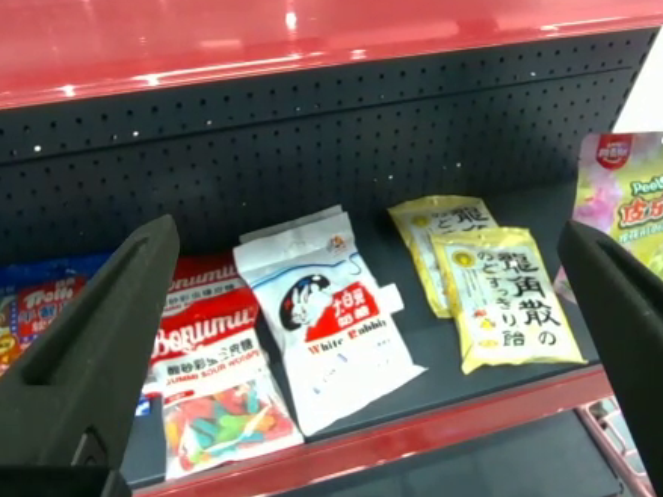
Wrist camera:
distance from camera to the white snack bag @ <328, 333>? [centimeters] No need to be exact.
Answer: 51
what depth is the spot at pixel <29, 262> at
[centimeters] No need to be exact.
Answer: 58
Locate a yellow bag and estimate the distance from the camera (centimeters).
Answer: <502, 293>, 55 cm
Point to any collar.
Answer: not in view
